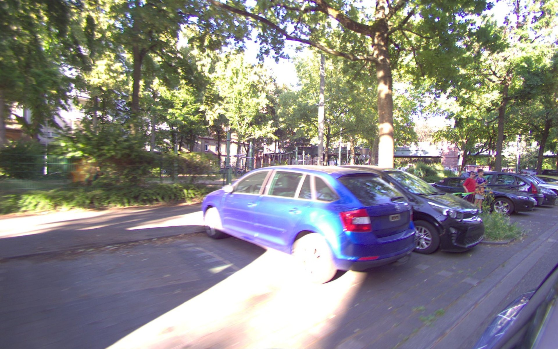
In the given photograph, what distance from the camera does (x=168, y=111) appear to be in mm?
22444

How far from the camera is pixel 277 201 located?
4218mm

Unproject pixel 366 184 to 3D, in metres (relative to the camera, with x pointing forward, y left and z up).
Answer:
(3.76, -1.18, -0.17)

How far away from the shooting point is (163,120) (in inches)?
829

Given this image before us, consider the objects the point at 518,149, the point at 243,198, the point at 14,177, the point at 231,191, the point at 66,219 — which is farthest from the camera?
the point at 518,149

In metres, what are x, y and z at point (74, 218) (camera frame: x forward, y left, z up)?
(6.39, 4.45, -1.01)

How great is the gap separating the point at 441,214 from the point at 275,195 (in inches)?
113

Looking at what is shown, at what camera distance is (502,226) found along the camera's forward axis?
6356 millimetres

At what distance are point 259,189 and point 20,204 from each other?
6379 millimetres

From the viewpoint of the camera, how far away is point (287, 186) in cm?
420

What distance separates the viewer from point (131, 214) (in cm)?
706

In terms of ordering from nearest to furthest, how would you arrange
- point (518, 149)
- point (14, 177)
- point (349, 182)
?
1. point (349, 182)
2. point (14, 177)
3. point (518, 149)

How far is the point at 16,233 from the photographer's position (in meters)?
5.06

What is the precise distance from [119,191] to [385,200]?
7668 millimetres

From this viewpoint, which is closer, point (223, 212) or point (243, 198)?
point (243, 198)

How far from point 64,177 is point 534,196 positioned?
14.7m

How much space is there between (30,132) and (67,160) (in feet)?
82.5

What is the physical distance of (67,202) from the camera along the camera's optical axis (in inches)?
298

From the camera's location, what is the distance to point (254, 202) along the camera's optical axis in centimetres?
457

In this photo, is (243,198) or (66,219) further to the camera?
(66,219)

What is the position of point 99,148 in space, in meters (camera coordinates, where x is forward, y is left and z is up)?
(8.37, 5.11, 0.62)

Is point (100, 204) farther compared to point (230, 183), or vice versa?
point (100, 204)

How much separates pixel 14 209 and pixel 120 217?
262 centimetres
